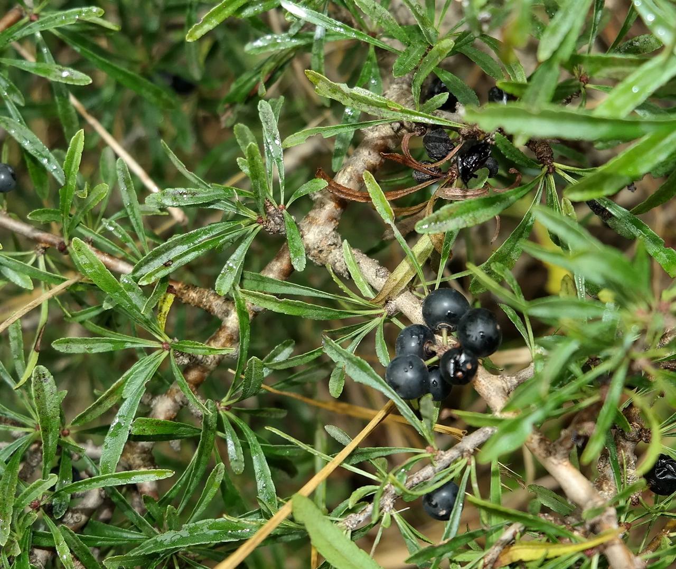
From the image, the width of the green leaf seen at (371, 102) is estimated at 0.3 cm.
The physical length of the cluster of black berry seen at (429, 352) comes to roughly 1.7 cm.
Tip to tip, the green leaf seen at (371, 102) measures about 2.4 cm.
